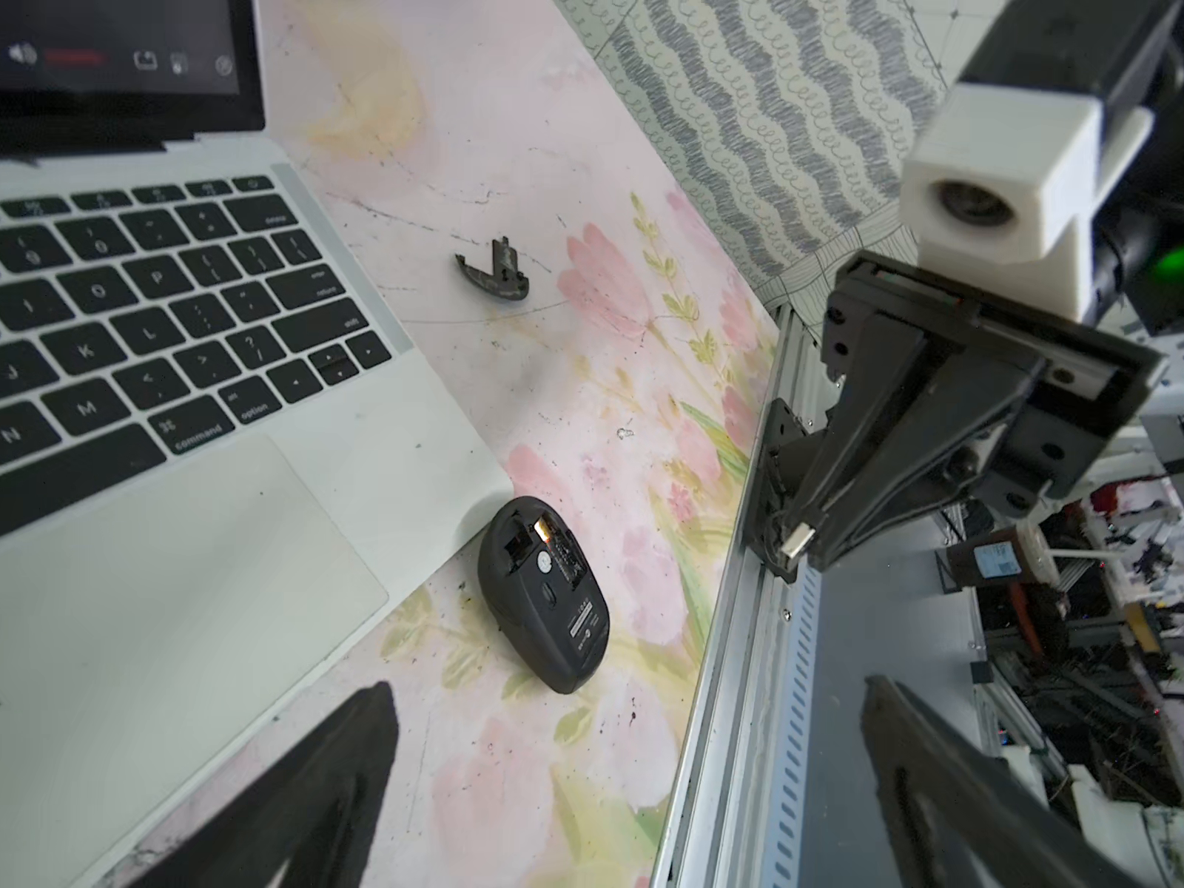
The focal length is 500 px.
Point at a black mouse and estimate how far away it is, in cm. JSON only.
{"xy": [544, 608], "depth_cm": 24.2}
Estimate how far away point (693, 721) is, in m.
0.33
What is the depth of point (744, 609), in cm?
40.6
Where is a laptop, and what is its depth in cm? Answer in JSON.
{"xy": [160, 577], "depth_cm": 17.0}
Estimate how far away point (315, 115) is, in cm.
28.4
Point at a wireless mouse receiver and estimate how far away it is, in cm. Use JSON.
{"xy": [798, 539], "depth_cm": 16.7}
